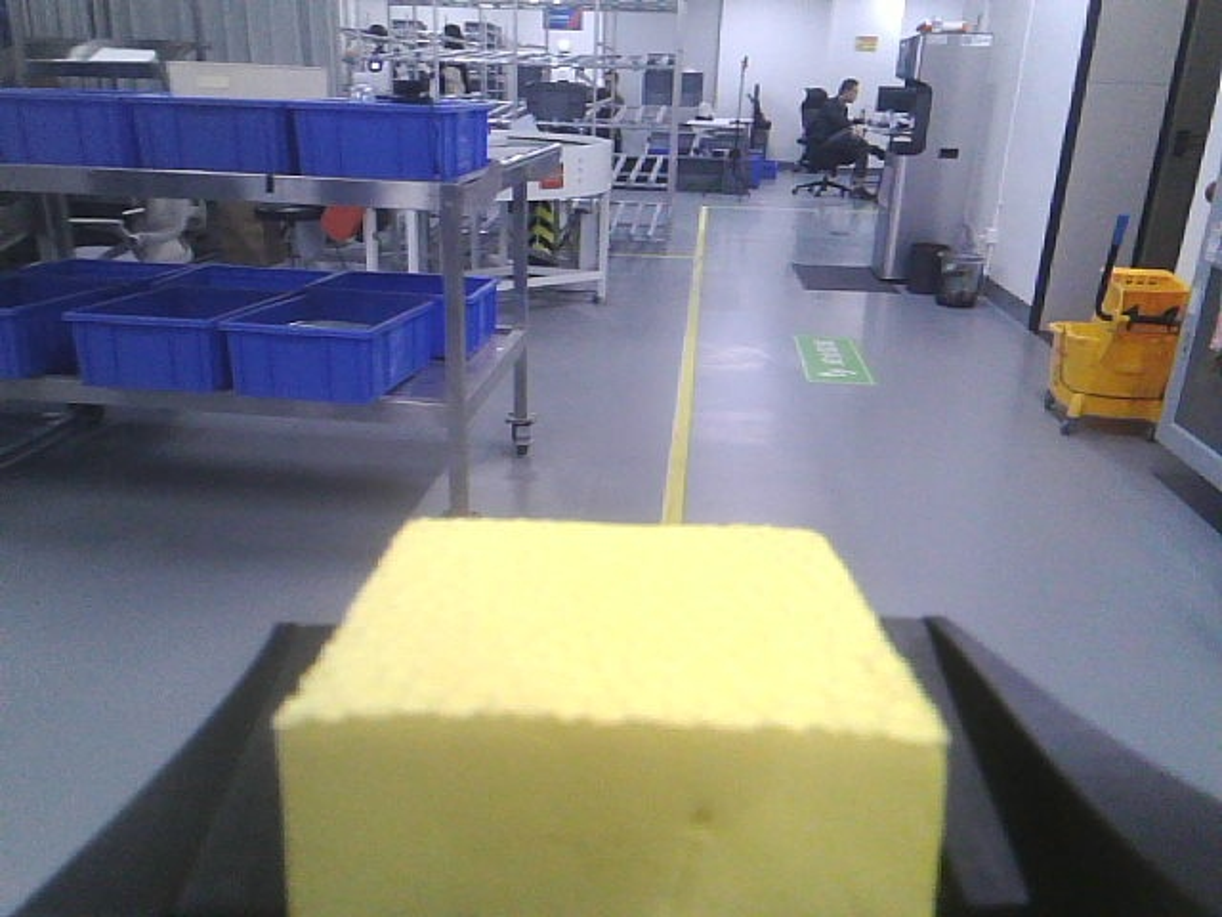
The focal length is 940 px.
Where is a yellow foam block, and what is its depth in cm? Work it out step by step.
Pixel: (611, 707)
Edge pixels: (275, 717), (938, 717)
Size in pixels = 938 - 275 = 663 px
Actual size ≈ 5.0 cm
Depth = focal length · actual size / size in pixels = 940 · 5.0 / 663 = 7.1 cm
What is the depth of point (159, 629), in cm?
190.0
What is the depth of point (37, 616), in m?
1.94
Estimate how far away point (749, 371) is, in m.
3.60
